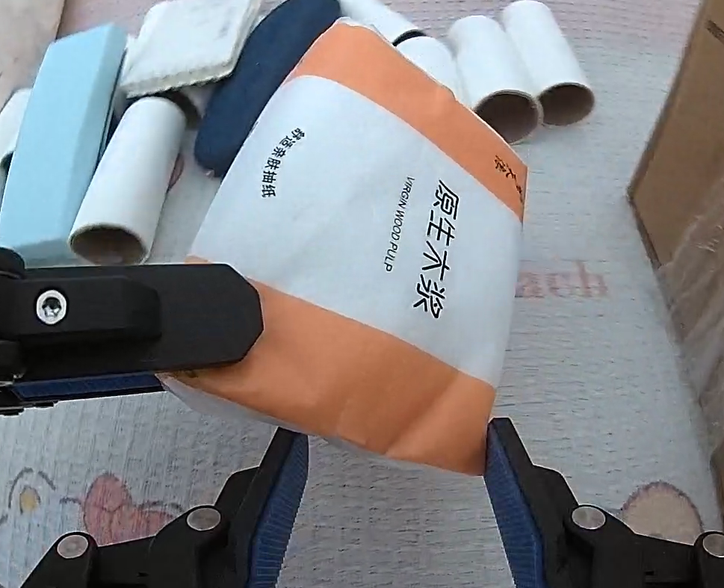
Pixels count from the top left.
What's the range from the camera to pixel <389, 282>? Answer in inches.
4.1 inches.

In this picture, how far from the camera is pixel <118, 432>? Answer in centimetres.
16.5 centimetres.

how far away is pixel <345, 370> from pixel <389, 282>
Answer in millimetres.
23 millimetres.

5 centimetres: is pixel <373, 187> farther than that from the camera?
Yes.

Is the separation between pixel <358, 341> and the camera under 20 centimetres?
Yes.

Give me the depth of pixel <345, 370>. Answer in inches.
3.8 inches.

